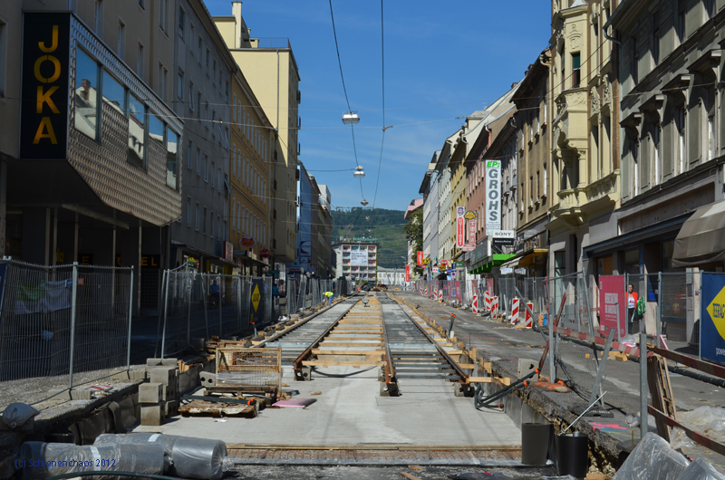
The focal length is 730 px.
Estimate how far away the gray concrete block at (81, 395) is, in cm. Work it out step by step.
Edges: (70, 394), (92, 394)
Real span ≈ 27.3 cm
Span in pixels = 92 - 70 = 22 px
Depth = focal length · real span / span in pixels = 730 · 27.3 / 22 = 905.9 cm
